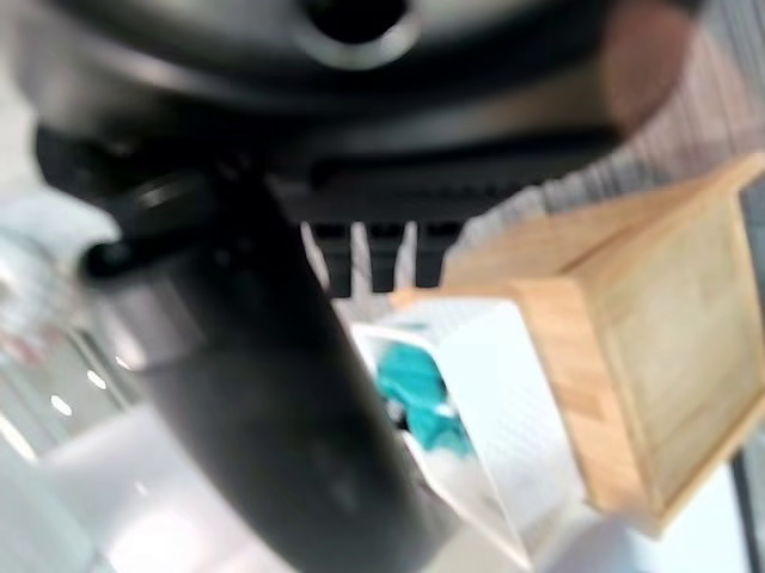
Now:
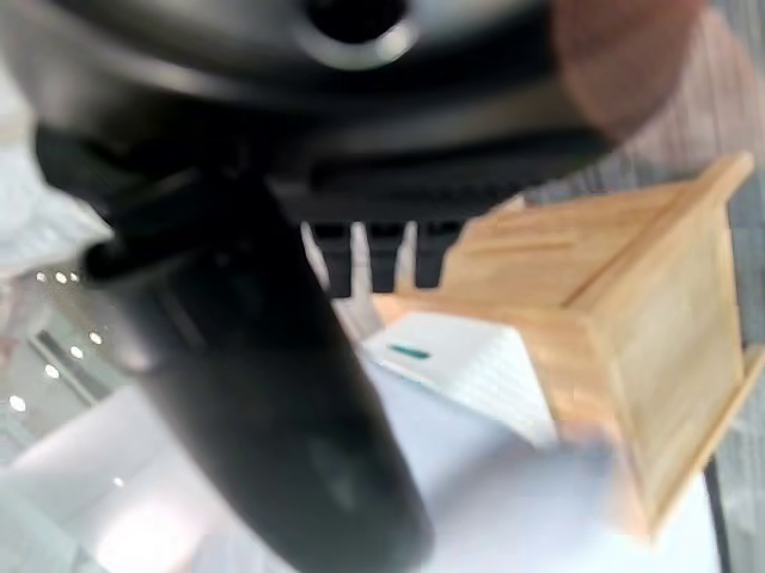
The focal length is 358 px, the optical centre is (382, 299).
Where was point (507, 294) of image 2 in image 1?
[510, 271]
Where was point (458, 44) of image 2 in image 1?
on the gripper
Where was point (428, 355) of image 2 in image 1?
[431, 322]
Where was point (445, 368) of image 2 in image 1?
[443, 329]
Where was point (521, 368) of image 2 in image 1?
[521, 340]
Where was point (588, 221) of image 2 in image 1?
[599, 215]
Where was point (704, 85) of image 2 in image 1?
[714, 90]
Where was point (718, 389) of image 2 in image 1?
[741, 389]
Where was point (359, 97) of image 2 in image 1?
on the gripper
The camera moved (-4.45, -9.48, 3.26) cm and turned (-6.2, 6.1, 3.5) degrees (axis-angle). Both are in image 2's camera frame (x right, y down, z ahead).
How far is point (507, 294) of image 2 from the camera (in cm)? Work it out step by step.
Match in image 1: (510, 271)
Lens distortion: small
With the camera's turn undone = (510, 271) rotated by (6.2, -6.1, -3.5) degrees = (467, 226)
Parallax in y = 226 − 294 = -68 px
Pixels from centre = 226 − 299 = -73 px
Depth = (focal length × move down − pixels from centre × move ahead) ÷ parallax = (358 × (-9.48) − (-73) × 3.26) ÷ (-68) = (-3393.84 − (-237.98)) ÷ (-68) = -3155.86 ÷ (-68) = 46.4 cm
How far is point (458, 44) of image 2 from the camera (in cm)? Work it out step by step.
Match in image 1: it moves with the camera, so can't triangulate
Depth ≈ 5.2 cm
